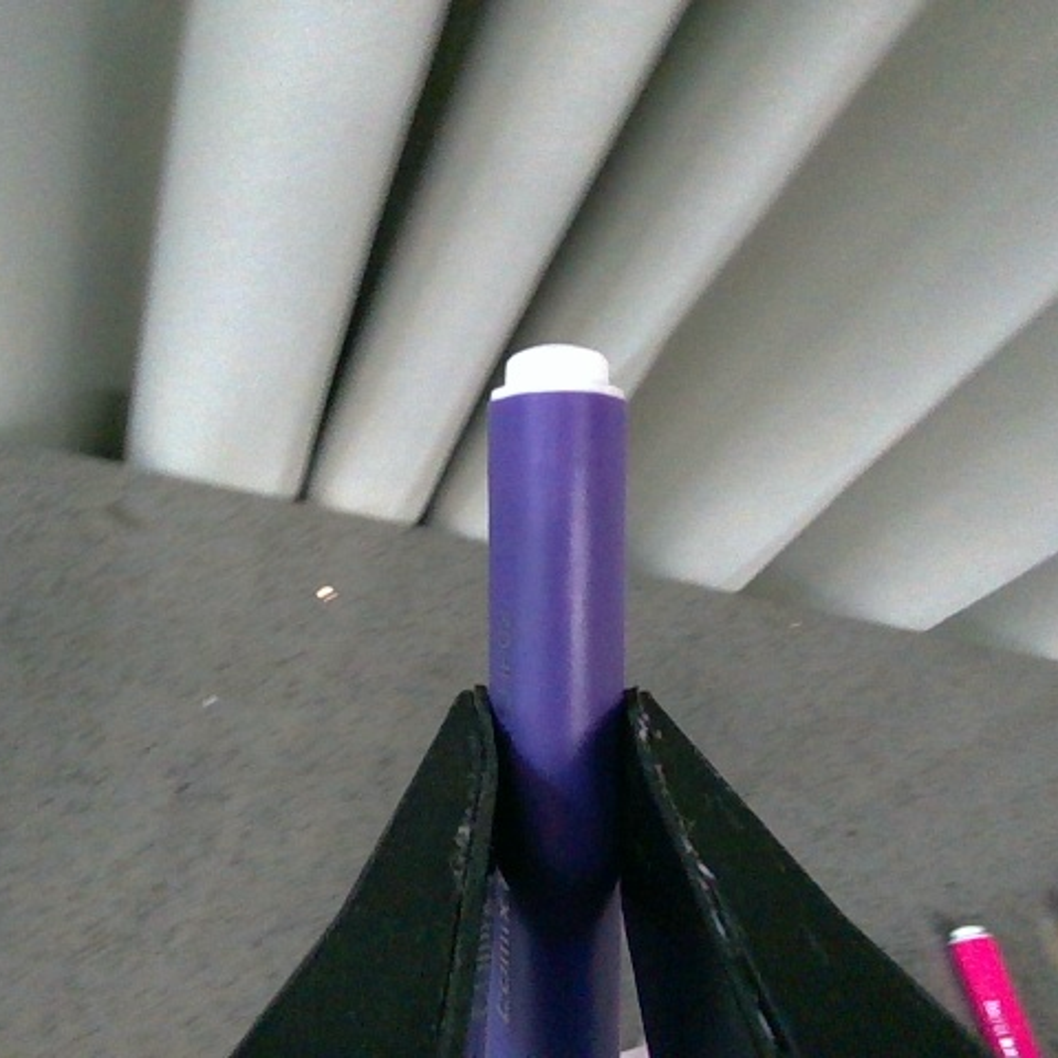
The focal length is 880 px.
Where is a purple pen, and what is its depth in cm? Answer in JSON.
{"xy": [558, 408], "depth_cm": 9.4}
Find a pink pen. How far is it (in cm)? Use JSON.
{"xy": [975, 948], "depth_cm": 36.6}
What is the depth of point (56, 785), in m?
0.277
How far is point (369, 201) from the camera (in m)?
0.276
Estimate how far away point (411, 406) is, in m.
0.347
